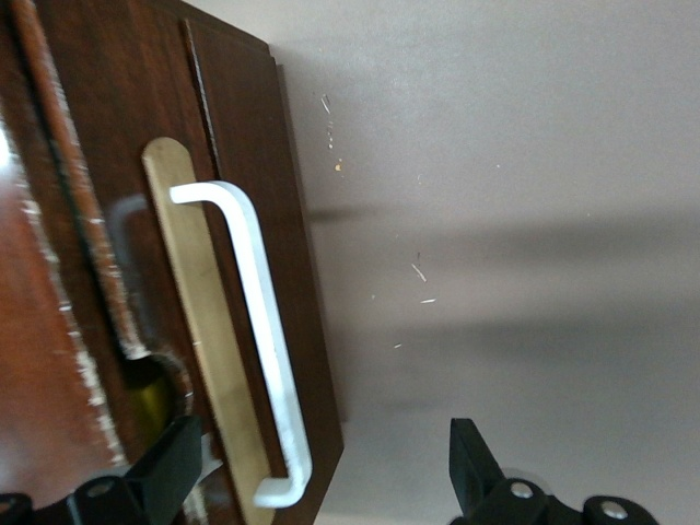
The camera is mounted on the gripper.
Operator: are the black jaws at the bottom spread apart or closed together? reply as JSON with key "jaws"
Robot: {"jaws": "spread apart"}
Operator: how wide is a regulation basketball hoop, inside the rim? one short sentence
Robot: It's 18 inches across, about 46 cm.
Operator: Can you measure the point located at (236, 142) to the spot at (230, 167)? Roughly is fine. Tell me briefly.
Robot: That's roughly 2 cm.
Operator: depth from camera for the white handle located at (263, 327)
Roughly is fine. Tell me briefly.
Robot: Depth: 19 cm.
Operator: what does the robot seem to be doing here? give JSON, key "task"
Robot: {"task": "probably reaching for the handle to pull it open"}
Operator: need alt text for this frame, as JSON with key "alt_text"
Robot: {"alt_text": "Tilted close-up of worn dark wood furniture with a white handle on a tan strip, beside a plain grey surface, with black gripper jaws at the bottom edge"}
